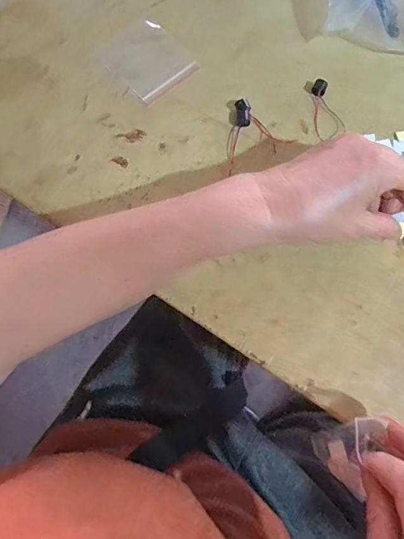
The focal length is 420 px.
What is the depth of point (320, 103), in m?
0.363
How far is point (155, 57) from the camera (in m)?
0.381
